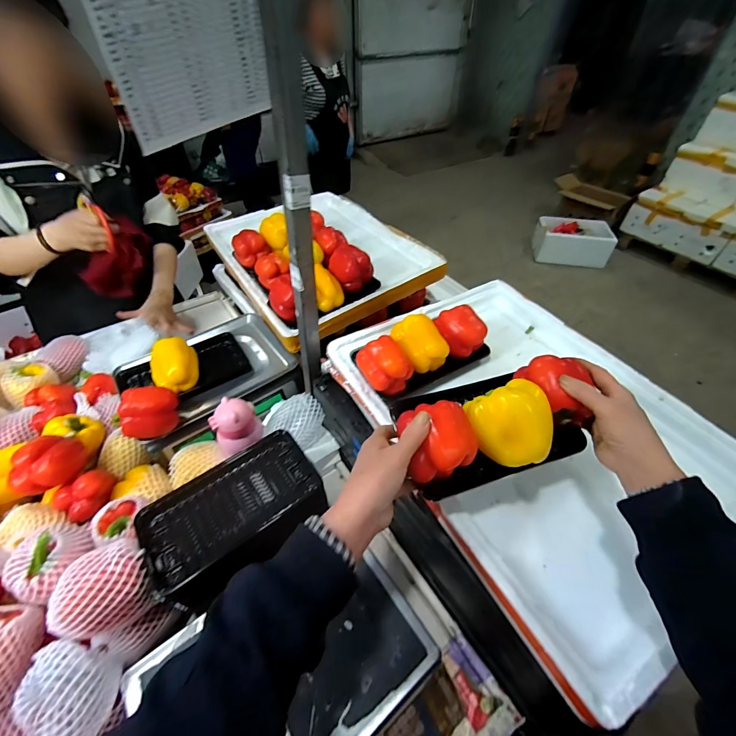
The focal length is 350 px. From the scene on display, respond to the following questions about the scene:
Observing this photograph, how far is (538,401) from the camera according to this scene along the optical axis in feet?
1.304

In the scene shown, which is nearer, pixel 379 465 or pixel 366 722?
pixel 379 465

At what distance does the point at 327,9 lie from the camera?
6.324 feet

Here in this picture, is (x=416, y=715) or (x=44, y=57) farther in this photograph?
(x=44, y=57)

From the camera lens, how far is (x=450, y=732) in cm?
45.9

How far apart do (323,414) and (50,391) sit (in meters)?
0.602

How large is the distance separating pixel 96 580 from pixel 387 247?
0.878 metres

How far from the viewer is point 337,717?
408 millimetres

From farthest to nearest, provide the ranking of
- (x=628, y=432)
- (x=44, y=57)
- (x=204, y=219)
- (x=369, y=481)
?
1. (x=204, y=219)
2. (x=44, y=57)
3. (x=628, y=432)
4. (x=369, y=481)

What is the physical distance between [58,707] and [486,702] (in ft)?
1.712

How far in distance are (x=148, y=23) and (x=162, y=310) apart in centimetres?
74.0

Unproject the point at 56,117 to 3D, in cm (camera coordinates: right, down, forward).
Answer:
(-66.0, -53.1, 73.8)

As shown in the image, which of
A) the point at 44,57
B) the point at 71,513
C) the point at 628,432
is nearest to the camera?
the point at 628,432

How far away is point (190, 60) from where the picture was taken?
0.340 meters

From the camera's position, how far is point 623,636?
1.233 feet

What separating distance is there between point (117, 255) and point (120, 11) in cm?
53.2

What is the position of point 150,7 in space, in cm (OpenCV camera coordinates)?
(-18.8, -31.0, 30.0)

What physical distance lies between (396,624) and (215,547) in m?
0.269

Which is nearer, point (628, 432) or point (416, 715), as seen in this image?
point (628, 432)

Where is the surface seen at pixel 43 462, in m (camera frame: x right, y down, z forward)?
(-0.499, 0.146, 0.536)

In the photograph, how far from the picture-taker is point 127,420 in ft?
1.914

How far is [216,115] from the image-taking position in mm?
390

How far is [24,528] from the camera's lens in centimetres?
51.1
